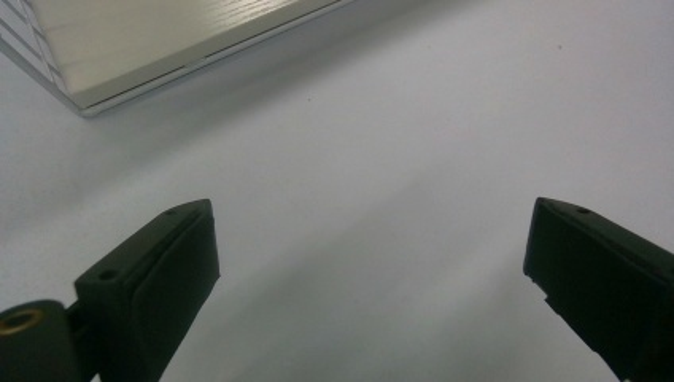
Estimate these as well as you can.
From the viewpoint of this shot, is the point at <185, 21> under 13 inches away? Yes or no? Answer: yes
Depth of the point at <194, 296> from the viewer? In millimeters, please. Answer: about 80 millimeters
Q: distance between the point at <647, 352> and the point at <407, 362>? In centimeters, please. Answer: about 7.7 centimeters
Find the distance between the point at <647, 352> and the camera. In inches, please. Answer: about 2.4 inches
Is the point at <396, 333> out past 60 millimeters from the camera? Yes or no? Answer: yes
